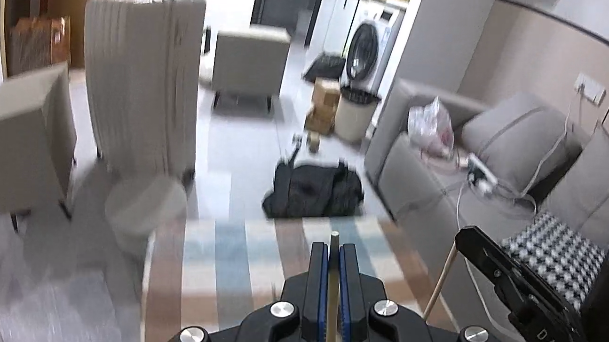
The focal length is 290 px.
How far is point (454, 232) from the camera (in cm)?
83.4
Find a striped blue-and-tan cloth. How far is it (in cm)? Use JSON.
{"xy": [208, 273], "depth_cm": 47.0}
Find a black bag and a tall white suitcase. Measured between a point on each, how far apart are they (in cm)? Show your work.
Black bag: at (307, 190), depth ≈ 115.4 cm
Tall white suitcase: at (142, 42), depth ≈ 60.8 cm
Gap across the image ≈ 59.8 cm
Depth gap = 115.4 - 60.8 = 54.6 cm
Total distance = √(gap across the image² + depth gap²) = √(59.8² + 54.6²) = 81.0 cm
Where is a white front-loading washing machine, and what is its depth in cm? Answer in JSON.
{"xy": [375, 27], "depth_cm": 176.2}
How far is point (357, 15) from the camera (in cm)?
210.6
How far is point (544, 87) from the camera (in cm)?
112.9
